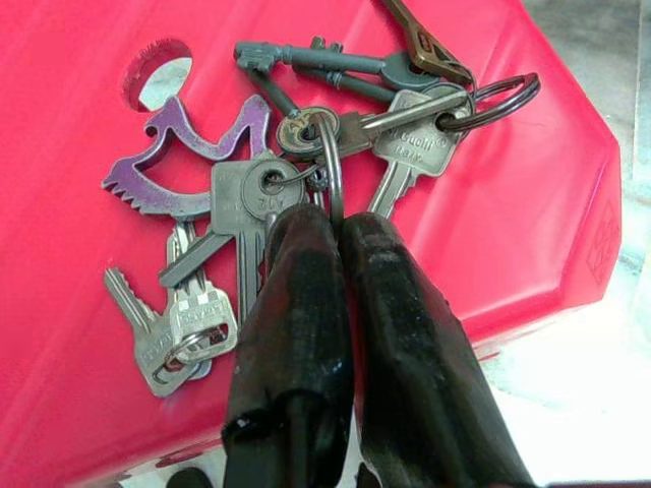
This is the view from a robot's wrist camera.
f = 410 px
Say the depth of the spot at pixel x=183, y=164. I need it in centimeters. about 13.9 cm
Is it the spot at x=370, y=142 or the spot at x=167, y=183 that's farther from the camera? the spot at x=167, y=183
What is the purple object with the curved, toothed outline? A purple metal keyring charm or bottle opener
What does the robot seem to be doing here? It seems to be picking up a bunch of keys from a pinkish-red surface.
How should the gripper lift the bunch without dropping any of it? Keep a firm pinch on the metal ring and lift slowly so the linked pieces hang freely without snagging.
